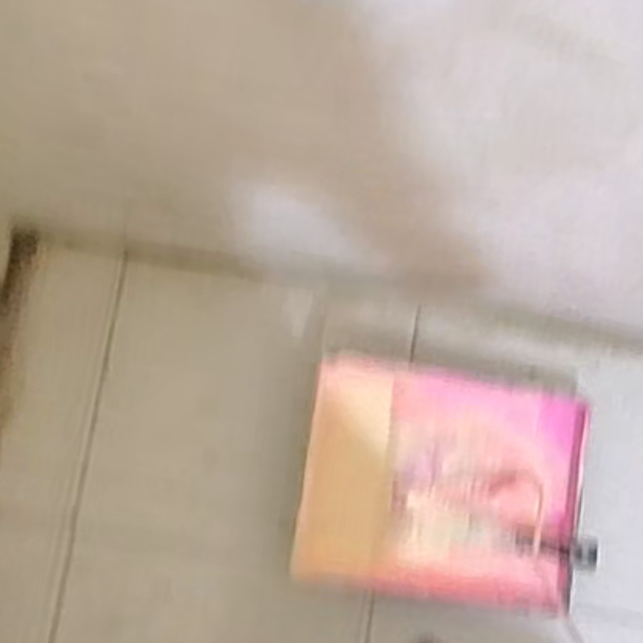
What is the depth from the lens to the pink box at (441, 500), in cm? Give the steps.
Edges: (304, 464), (580, 505)
Physical size across the line of sight ~ 36.7 cm
Size in the image = sqrt((580 - 304)**2 + (505 - 464)**2) = 279 px
Focal length ~ 920 px
Depth = focal length * physical size / size in the image = 920 * 36.7 / 279 = 121.0 cm
